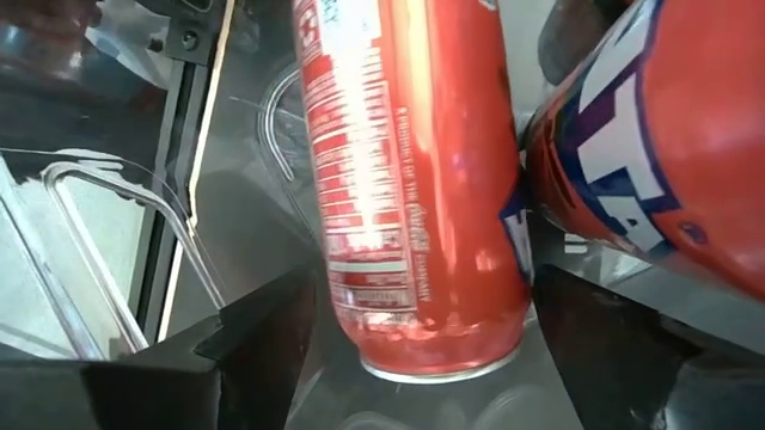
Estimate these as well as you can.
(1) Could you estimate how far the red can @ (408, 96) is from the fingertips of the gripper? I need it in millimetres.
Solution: roughly 52 mm
